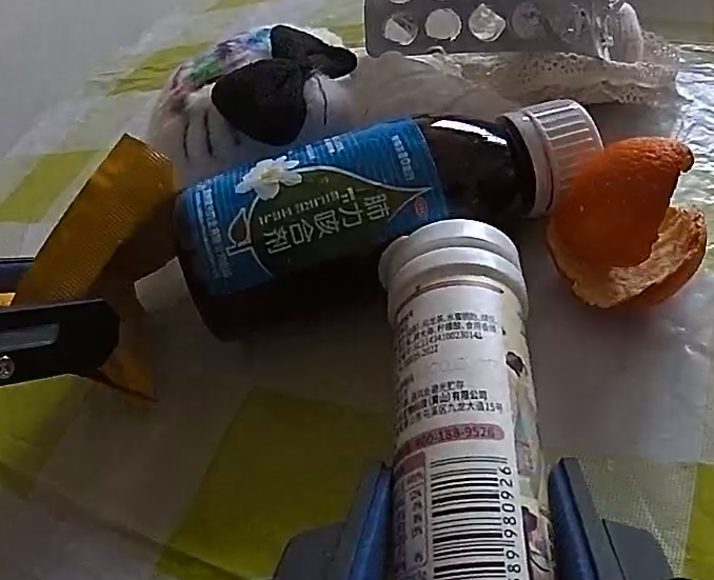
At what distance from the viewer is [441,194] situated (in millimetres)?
153

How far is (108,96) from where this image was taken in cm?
37.6

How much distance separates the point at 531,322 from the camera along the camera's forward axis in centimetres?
15.8

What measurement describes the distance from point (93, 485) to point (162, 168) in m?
0.09

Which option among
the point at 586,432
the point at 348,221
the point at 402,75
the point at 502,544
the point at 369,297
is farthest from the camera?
the point at 402,75

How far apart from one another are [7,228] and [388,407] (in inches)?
9.55

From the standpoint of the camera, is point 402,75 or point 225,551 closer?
point 225,551

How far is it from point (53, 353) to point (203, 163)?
8.0cm

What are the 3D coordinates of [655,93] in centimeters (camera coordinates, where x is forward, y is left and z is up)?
(19.8, -10.0, 6.9)

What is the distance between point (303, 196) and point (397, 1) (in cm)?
9.8

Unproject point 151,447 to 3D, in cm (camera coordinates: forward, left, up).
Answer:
(16.9, 5.8, -4.2)

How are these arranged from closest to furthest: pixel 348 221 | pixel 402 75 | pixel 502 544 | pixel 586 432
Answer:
1. pixel 502 544
2. pixel 586 432
3. pixel 348 221
4. pixel 402 75

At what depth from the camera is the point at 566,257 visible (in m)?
0.15

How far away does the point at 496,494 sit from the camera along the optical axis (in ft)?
0.33

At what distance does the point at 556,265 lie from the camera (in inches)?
6.09

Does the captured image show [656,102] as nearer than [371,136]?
No

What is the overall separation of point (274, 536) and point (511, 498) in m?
0.06

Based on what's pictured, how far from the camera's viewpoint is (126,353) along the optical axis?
17.5cm

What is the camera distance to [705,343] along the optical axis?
138 millimetres

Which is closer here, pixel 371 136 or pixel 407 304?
pixel 407 304

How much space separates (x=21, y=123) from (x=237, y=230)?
0.56 meters

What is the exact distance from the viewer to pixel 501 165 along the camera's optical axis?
15.7 centimetres

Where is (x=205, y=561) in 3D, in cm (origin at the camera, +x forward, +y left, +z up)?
(14.0, 3.7, -6.2)
